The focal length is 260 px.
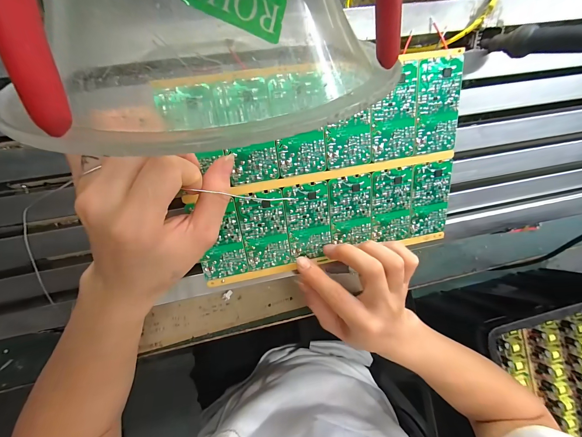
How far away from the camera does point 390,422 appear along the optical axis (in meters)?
0.366

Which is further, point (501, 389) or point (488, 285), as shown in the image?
point (488, 285)

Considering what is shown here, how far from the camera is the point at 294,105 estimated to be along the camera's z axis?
19.7 cm

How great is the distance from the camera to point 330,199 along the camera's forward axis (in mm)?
230

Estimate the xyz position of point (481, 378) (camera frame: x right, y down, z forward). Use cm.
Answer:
(23.3, 19.6, 32.1)

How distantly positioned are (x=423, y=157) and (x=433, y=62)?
75 millimetres

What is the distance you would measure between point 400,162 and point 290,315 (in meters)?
0.210

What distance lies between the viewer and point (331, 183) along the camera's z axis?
225 mm

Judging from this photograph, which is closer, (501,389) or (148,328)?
(148,328)

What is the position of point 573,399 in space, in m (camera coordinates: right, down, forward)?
(0.661, 0.422, 0.616)

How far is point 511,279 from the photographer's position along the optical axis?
2.262 feet

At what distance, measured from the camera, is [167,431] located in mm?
1051

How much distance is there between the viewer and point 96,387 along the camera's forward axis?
21.9cm

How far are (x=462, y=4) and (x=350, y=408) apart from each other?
1.566 ft

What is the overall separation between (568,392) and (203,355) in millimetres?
836

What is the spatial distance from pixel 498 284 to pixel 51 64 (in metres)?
0.908

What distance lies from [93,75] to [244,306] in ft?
0.816

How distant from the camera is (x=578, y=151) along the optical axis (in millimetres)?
289

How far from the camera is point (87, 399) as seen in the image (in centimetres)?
22.1

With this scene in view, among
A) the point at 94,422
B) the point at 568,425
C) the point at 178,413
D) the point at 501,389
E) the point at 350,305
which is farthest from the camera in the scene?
the point at 178,413

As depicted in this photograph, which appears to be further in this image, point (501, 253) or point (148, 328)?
point (501, 253)

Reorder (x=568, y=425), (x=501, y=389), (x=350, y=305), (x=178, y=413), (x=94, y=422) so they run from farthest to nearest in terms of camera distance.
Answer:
1. (x=178, y=413)
2. (x=568, y=425)
3. (x=501, y=389)
4. (x=94, y=422)
5. (x=350, y=305)

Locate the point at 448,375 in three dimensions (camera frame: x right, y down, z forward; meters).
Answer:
(0.194, 0.193, 0.321)
